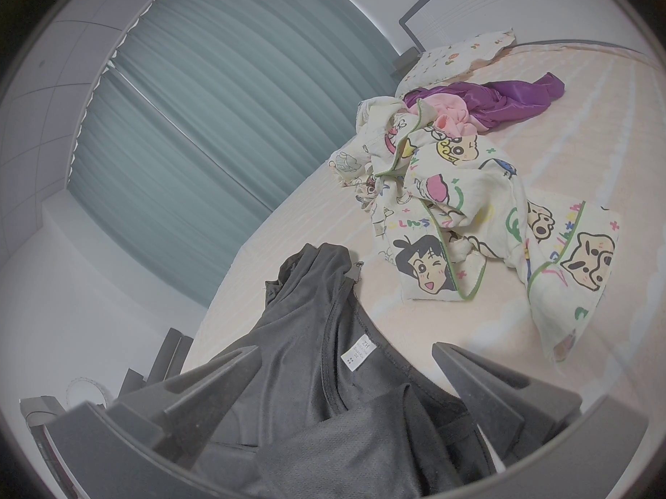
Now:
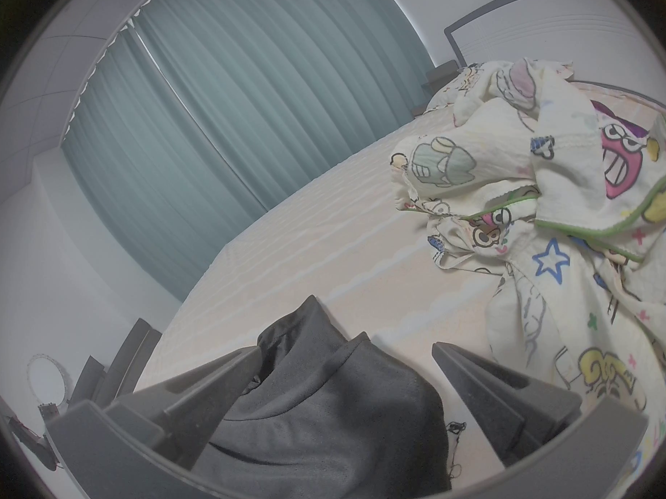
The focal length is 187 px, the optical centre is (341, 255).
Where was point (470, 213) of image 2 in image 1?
[366, 180]
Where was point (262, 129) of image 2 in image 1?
[255, 141]
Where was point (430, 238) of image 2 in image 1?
[357, 196]
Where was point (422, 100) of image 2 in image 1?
[393, 88]
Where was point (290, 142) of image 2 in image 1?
[282, 148]
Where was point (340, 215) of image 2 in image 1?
[324, 199]
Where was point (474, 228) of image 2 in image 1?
[368, 186]
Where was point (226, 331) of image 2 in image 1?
[259, 285]
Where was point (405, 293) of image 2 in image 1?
[349, 225]
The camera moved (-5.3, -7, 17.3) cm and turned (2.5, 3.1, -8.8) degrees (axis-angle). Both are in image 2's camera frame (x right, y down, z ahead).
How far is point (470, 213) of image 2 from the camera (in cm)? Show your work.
Match in image 1: (366, 180)
Lens distortion: too large to triangulate
Depth: about 11.8 cm
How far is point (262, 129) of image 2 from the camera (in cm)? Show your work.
Match in image 1: (255, 141)
Lens distortion: too large to triangulate
Depth: about 109.1 cm
